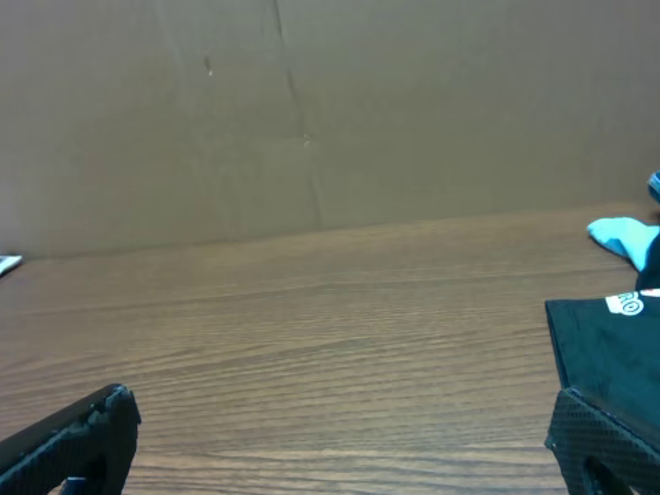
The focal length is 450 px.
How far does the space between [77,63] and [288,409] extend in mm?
524

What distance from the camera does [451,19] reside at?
50.3 cm

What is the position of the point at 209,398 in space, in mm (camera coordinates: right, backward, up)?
(-100, -377, -126)

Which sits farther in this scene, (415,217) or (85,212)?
(85,212)

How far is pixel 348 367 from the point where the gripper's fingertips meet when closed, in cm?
29.2

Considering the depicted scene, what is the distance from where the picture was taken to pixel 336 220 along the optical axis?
0.642 meters

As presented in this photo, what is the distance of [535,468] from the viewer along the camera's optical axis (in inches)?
10.50

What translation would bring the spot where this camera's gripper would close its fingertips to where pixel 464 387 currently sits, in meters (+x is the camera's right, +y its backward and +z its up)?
(0.099, -0.241, -0.072)

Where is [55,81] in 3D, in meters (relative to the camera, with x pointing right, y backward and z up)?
(-0.365, -0.599, 0.221)

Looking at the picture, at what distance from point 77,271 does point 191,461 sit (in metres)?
0.462

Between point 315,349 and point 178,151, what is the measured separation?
1.214 feet

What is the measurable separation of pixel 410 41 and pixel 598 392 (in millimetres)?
416

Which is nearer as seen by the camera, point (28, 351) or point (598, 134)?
point (28, 351)

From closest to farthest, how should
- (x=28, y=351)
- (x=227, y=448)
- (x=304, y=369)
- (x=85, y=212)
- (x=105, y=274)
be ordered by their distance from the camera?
(x=227, y=448) < (x=304, y=369) < (x=28, y=351) < (x=105, y=274) < (x=85, y=212)

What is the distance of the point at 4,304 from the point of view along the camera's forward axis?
2.003 feet

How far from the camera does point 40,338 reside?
0.510 m

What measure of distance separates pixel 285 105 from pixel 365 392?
15.03 inches

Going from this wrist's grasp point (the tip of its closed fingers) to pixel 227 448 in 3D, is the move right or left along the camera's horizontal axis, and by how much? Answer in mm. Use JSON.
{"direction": "left", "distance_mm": 76}

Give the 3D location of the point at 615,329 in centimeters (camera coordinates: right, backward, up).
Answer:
(23.4, -35.6, -6.7)

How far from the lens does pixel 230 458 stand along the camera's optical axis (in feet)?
1.035

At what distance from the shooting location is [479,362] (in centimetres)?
35.6

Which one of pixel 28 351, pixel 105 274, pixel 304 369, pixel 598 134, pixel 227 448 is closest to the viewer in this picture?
pixel 227 448

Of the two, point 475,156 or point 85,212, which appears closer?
point 475,156

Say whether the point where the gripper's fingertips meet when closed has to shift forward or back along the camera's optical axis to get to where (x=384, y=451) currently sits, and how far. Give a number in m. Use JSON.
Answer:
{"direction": "forward", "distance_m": 0.203}

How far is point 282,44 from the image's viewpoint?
0.540 metres

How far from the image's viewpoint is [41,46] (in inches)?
22.75

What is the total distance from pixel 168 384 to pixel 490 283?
32.4 cm
